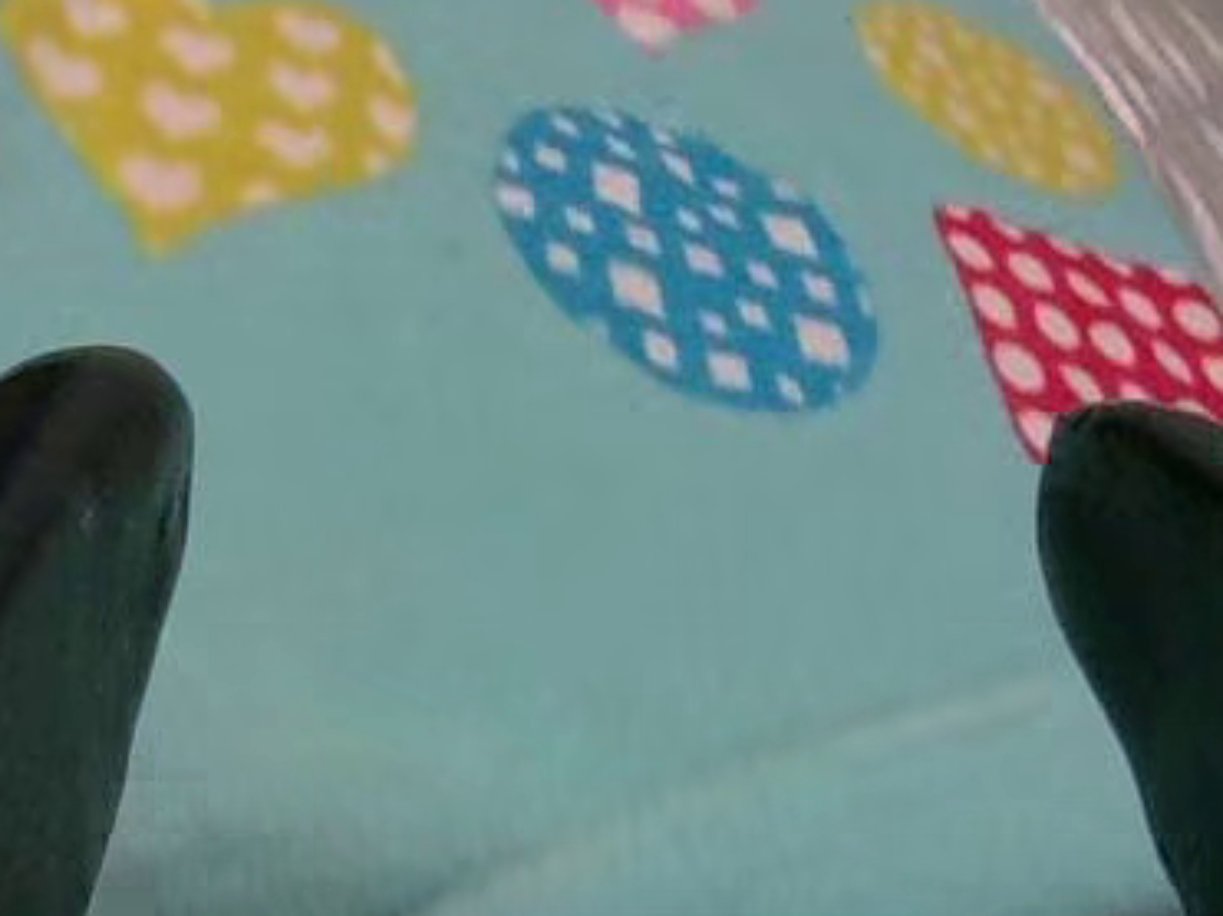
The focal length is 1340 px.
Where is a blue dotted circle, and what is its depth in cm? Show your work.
Position in the image: (716, 278)
Endpoints: (503, 160), (868, 364)
Span in pixels = √((868 - 503)² + (364 - 160)²) = 418 px
True span ≈ 12.6 cm
Distance = focal length × true span / span in pixels = 1340 × 12.6 / 418 = 40.4 cm
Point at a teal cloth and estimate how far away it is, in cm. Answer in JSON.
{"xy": [608, 719], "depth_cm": 27.1}
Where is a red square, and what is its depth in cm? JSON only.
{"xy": [1086, 327], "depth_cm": 48.1}
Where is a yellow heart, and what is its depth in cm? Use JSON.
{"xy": [212, 113], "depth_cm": 35.1}
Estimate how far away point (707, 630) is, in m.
0.302
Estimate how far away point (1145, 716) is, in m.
0.089
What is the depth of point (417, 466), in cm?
29.9
